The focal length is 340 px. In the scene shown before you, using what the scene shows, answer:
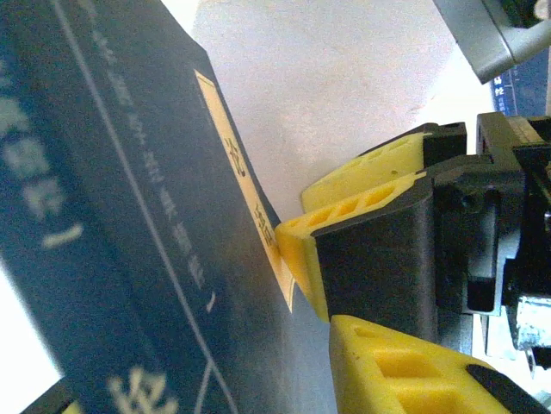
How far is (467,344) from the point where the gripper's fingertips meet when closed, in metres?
0.062

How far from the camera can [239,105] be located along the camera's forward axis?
0.159m

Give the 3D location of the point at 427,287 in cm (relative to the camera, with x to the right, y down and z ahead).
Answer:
(4.5, 2.4, 9.9)

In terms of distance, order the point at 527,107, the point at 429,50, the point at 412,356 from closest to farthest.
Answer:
the point at 412,356, the point at 429,50, the point at 527,107

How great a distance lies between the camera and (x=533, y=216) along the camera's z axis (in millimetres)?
92

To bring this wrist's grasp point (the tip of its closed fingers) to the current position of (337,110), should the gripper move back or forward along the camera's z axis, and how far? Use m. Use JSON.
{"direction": "forward", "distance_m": 0.090}

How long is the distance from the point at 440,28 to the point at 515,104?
0.275 ft

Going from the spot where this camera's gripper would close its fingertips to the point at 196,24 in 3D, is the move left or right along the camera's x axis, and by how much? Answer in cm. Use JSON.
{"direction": "left", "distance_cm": 3.7}

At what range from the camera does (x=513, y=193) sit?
0.273 feet

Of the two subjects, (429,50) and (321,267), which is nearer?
(321,267)

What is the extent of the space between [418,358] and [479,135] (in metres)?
0.096

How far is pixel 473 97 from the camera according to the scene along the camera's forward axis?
0.782 feet

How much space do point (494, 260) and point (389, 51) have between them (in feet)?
0.508

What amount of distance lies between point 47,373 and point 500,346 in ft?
0.513

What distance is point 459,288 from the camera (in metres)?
0.100

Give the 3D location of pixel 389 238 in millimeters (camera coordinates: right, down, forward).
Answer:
(32, 9, 96)

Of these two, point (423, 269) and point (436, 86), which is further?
point (436, 86)

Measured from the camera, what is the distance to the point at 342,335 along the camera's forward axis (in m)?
0.078

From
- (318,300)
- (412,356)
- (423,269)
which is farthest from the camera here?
(318,300)

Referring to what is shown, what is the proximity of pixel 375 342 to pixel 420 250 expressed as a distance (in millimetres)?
33

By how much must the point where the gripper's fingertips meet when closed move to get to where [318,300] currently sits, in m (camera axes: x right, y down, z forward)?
(0.013, -0.002, 0.025)

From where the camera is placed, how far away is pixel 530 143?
98 millimetres

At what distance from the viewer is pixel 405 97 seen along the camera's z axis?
20.8cm

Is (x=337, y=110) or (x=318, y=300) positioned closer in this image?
(x=318, y=300)

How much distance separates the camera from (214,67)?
6.04 inches

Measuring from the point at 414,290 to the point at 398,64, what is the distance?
0.158 m

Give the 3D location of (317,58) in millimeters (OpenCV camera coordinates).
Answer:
(22, -79, 179)
